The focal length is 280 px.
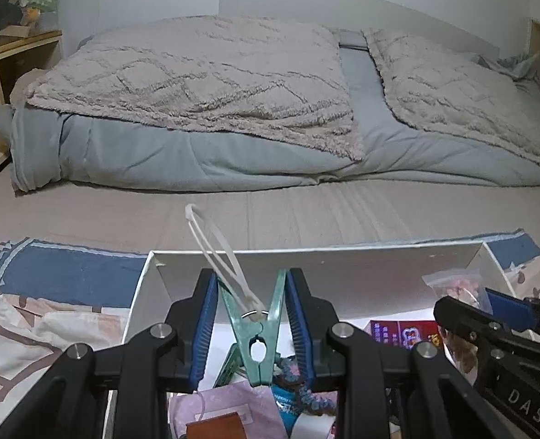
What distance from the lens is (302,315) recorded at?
0.092 m

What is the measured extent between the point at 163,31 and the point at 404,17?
0.767 metres

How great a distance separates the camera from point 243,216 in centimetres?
44.8

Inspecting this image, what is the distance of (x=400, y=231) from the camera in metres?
0.439

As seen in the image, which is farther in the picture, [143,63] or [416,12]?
[416,12]

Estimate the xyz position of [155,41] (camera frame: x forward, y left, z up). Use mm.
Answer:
(488, 243, 387)

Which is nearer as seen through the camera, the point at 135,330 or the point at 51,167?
the point at 135,330

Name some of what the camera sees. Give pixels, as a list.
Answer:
- green plastic clothes peg [254,343]

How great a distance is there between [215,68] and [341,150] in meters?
0.296

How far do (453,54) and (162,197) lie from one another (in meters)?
0.919

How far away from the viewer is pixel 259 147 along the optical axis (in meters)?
0.492

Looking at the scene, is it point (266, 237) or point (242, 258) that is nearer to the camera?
point (242, 258)

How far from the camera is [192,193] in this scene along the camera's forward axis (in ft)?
1.605

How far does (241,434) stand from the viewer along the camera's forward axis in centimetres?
17.1

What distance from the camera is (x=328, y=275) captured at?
22.7 centimetres

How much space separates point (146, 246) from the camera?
37.6 cm

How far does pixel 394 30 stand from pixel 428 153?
0.415 m

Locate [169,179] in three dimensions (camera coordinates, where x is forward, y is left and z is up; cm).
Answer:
(47.0, 17.7, 6.9)
